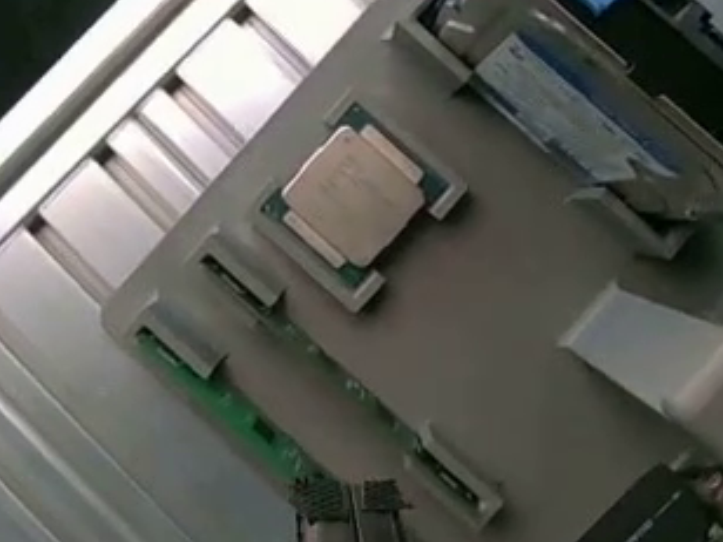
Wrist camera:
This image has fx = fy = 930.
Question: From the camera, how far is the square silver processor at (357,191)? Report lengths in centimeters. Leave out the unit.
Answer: 34.8

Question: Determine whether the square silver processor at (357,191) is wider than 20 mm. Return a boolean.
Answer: true

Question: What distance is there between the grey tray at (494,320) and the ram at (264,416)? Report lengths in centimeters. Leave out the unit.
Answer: 9.6

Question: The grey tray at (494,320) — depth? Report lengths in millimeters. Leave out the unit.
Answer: 357

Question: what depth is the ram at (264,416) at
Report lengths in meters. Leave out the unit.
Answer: 0.357

